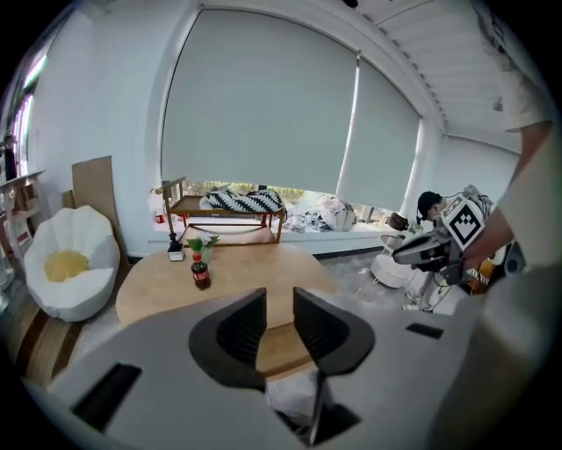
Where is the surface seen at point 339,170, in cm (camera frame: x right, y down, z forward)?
(65.0, -61.3, 132.6)

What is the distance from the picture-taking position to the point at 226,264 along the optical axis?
63.4 cm

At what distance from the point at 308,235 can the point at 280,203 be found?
2.092 feet

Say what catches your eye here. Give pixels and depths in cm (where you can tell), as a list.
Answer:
- table (237, 272): 59.9 cm
- wooden bench (226, 214)

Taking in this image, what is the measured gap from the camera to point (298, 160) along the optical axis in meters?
1.167

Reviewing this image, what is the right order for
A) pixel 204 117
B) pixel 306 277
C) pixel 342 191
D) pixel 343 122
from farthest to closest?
pixel 342 191 > pixel 343 122 > pixel 204 117 > pixel 306 277

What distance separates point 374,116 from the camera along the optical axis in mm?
1133

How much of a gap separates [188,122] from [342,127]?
143.9cm

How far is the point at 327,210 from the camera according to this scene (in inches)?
53.29

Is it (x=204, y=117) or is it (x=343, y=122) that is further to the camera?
(x=343, y=122)

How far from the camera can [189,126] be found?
78.7 centimetres

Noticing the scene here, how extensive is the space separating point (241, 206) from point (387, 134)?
208.1cm

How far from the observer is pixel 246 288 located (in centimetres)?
52.3

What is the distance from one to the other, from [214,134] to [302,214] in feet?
3.896

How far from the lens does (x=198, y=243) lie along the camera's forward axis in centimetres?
53.8

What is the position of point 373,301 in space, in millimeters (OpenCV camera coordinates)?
(898, 730, 1020)

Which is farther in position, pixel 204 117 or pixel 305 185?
pixel 305 185

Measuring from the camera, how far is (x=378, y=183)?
1.557m
